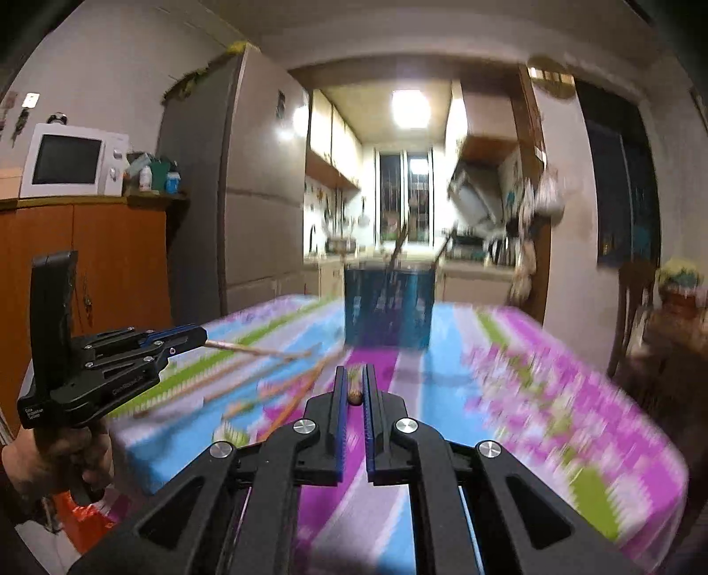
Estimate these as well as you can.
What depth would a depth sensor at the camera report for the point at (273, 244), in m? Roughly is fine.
It's roughly 1.13 m from the lens.
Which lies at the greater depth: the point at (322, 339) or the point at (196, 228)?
The point at (196, 228) is the farther one.
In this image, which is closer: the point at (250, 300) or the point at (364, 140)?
The nearer one is the point at (250, 300).
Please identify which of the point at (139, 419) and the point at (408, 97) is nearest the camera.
The point at (139, 419) is in front.
